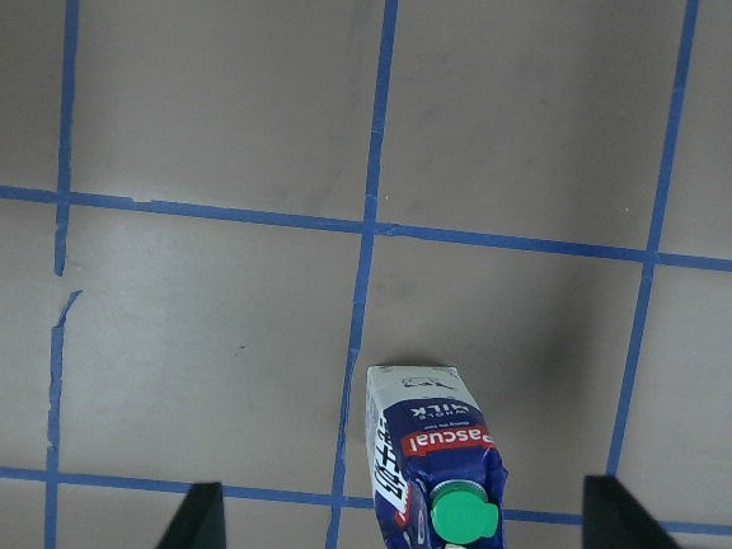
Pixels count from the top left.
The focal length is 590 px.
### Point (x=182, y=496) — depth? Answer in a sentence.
Judging by eye, point (x=182, y=496) is 50.6 cm from the camera.

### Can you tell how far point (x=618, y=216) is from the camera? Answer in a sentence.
The picture puts point (x=618, y=216) at a depth of 48.8 cm.

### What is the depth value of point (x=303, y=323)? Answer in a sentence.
Point (x=303, y=323) has a depth from the camera of 48.9 cm.

